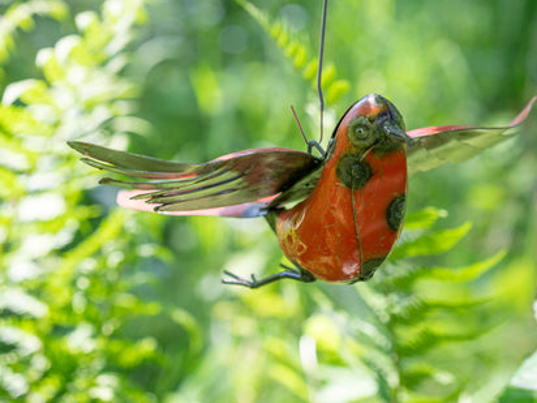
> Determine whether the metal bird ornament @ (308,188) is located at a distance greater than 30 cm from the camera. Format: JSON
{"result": true}
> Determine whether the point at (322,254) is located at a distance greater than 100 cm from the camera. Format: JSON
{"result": false}
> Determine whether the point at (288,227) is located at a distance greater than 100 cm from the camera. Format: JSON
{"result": false}
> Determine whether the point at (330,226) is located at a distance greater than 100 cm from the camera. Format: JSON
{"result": false}
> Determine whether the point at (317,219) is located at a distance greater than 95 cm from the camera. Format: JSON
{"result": false}
